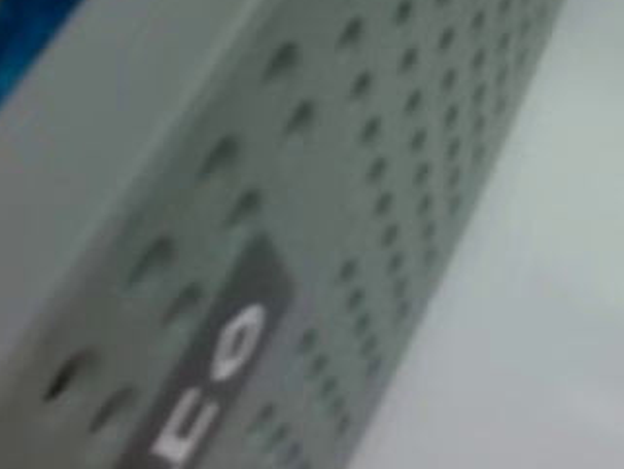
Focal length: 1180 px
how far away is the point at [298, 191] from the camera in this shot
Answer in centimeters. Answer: About 12.0 cm
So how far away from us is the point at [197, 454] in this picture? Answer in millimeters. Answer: About 127 mm
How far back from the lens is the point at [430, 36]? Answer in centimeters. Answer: About 14.3 cm
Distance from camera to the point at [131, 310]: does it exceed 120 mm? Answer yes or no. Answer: No
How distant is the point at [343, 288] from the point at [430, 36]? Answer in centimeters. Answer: About 3.4 cm
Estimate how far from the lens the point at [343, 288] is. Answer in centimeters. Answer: About 15.3 cm
